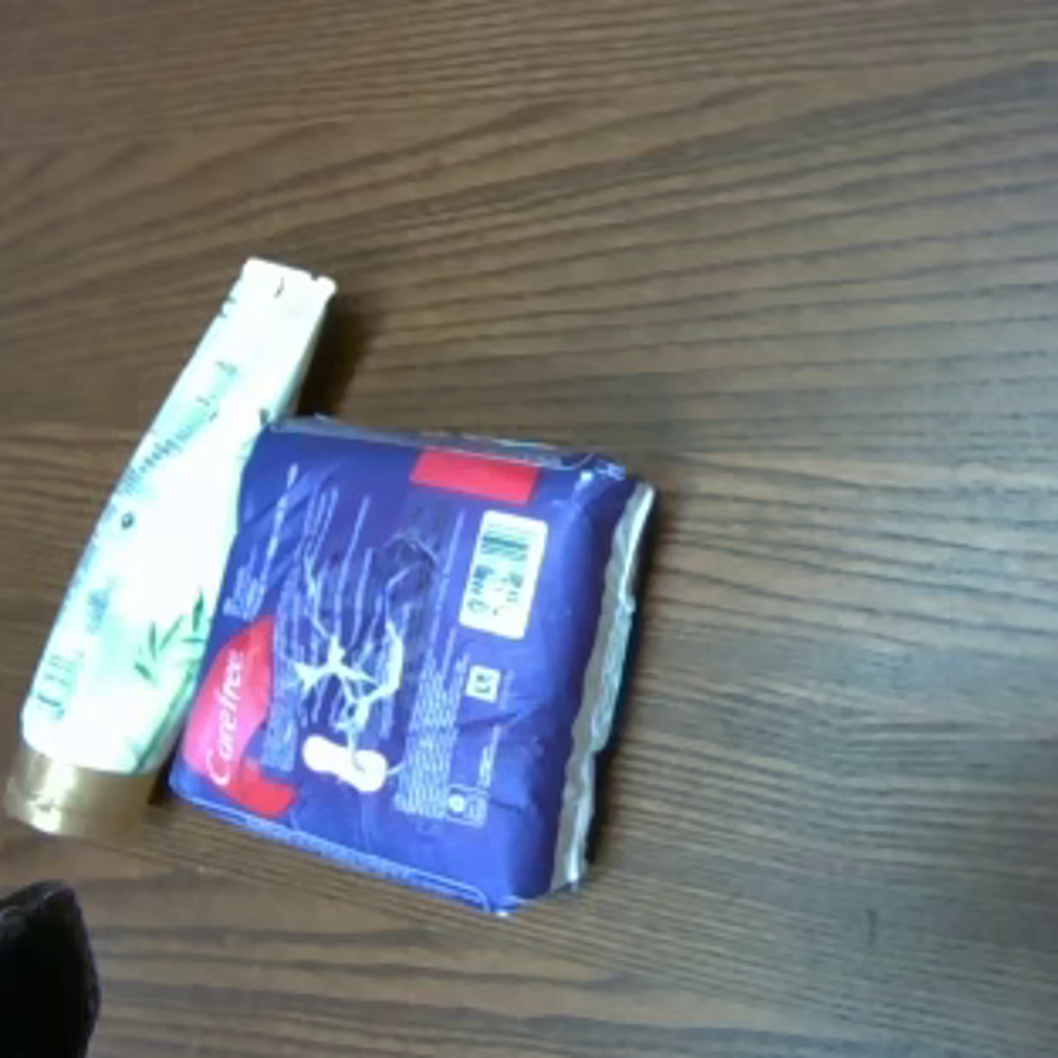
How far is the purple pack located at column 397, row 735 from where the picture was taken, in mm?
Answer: around 307 millimetres
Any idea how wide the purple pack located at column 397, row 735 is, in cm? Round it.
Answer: around 12 centimetres
